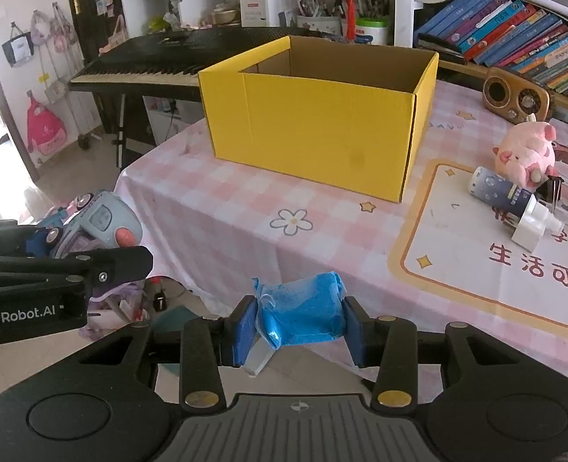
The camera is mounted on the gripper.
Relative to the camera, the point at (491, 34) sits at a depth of 0.53 m.
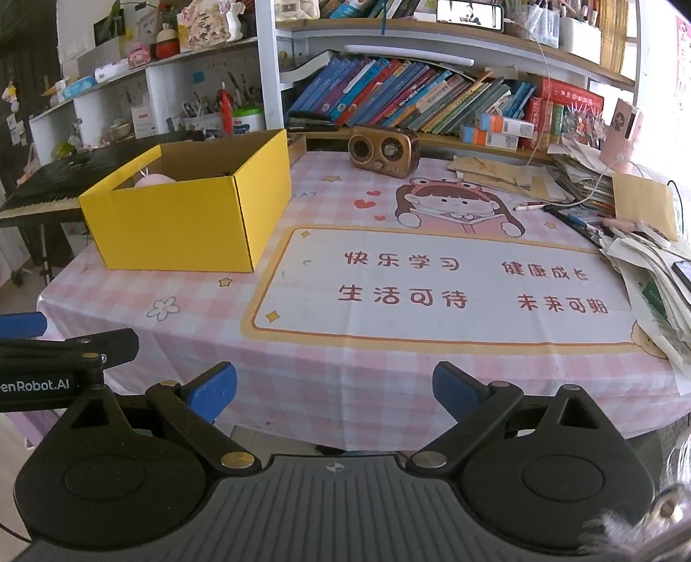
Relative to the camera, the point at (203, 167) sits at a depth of 0.48 m.
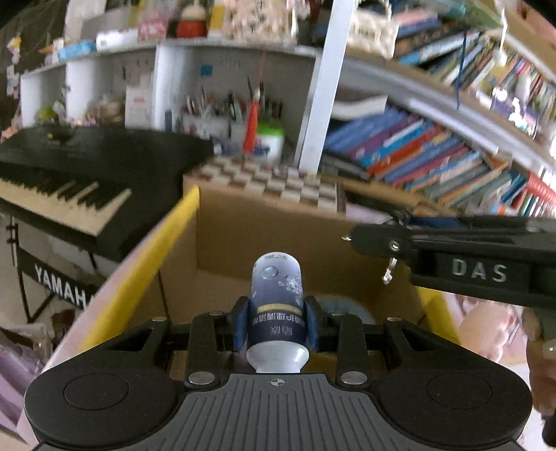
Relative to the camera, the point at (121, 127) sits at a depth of 0.54 m.
